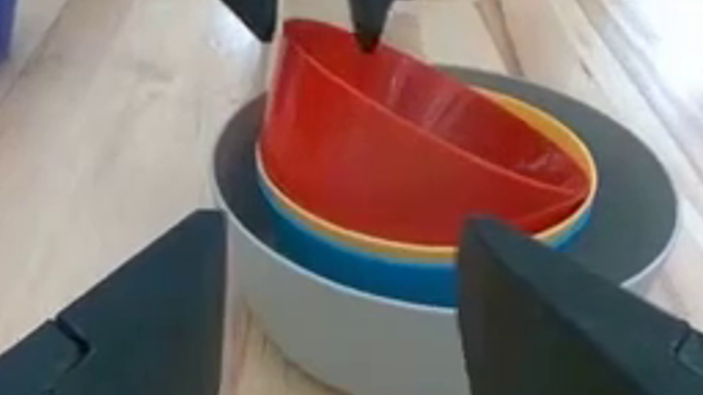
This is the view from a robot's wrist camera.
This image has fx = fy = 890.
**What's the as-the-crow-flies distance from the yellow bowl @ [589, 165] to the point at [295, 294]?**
3.8 inches

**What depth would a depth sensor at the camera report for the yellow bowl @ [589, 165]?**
10.9 inches

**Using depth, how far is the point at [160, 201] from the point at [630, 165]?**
7.4 inches

